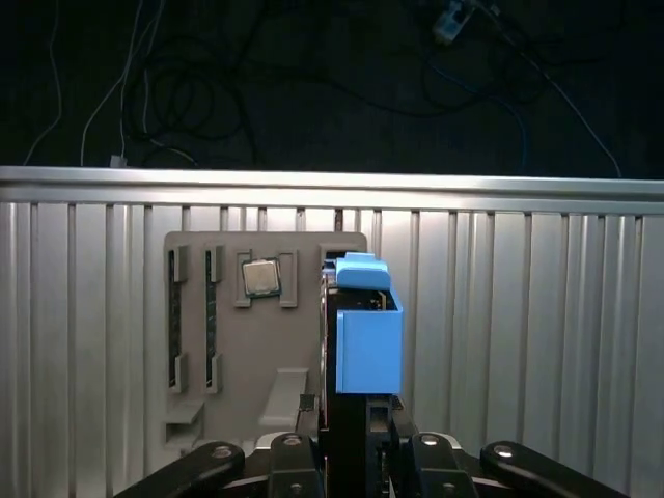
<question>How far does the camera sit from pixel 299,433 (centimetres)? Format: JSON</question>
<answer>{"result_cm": 12.2}</answer>
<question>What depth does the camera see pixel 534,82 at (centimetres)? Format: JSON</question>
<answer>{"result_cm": 126.3}</answer>
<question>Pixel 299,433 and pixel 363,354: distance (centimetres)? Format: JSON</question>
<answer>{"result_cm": 3.1}</answer>
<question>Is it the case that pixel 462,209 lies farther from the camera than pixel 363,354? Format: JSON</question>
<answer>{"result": true}</answer>
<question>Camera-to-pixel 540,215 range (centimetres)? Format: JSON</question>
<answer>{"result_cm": 42.9}</answer>
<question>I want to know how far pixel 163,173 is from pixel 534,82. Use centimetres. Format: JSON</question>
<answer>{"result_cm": 124.7}</answer>
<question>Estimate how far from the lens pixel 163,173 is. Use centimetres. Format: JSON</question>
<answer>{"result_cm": 42.4}</answer>
